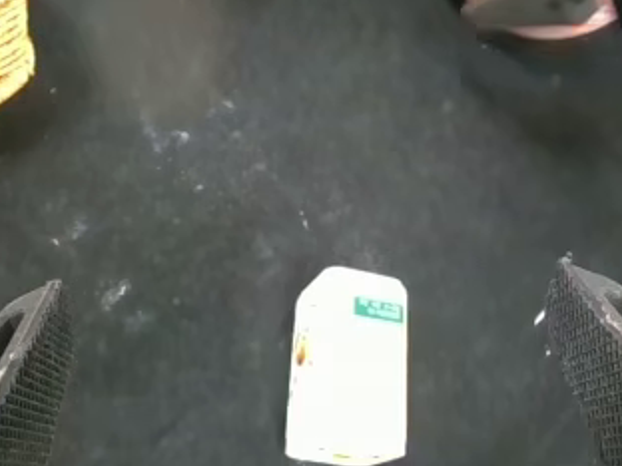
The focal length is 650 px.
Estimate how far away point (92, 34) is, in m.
0.33
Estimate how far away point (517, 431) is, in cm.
32.9
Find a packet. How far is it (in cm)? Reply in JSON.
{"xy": [351, 367], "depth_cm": 27.0}
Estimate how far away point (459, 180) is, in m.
0.37
